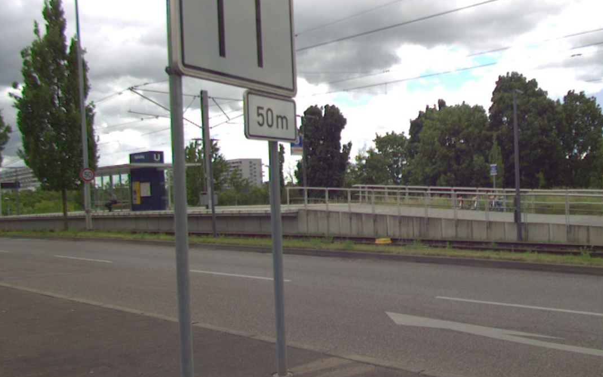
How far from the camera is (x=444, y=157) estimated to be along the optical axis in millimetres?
42481

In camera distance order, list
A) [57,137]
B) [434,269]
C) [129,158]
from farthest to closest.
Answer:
1. [129,158]
2. [57,137]
3. [434,269]

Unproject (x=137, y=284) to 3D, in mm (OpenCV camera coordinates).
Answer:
(-2909, 1678, 10658)

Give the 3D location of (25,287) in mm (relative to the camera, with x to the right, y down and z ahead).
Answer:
(-4918, 1741, 10961)

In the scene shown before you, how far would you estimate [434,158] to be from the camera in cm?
4622

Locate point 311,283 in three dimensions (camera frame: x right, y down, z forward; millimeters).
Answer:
(205, 1594, 9847)

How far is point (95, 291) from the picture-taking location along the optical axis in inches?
394

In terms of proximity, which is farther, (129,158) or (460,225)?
(129,158)

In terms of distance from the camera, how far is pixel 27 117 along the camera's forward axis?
26.6m

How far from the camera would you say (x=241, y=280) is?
1050 cm

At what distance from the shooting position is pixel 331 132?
5791cm

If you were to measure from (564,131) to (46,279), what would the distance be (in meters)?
39.7

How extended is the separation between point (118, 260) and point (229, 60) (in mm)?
12536

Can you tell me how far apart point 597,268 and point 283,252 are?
7.94m

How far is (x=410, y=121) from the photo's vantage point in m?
50.9

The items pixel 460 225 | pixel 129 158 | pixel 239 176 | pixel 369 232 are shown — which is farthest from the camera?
pixel 239 176

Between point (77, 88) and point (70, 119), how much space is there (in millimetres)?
1547

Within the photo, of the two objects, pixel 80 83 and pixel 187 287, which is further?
pixel 80 83

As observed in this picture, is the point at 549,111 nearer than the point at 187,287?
No

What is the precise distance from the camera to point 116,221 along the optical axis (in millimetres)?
35273

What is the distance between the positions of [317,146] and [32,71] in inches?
1304

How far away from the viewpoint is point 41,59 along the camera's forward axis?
2687 cm

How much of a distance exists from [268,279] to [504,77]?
132 feet
